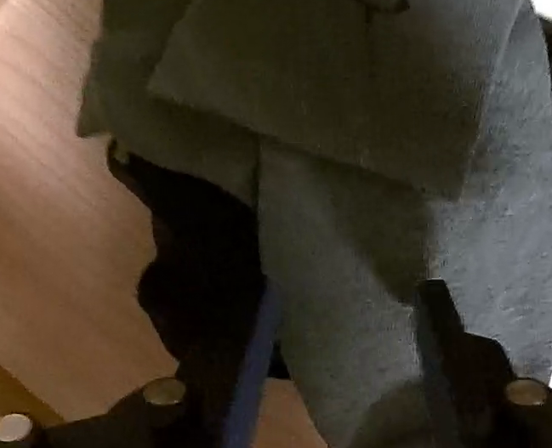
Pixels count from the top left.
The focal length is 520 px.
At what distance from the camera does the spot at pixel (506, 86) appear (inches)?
4.8 in
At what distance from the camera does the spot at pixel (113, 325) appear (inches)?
6.0 in
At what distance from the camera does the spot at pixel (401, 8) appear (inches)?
4.9 in
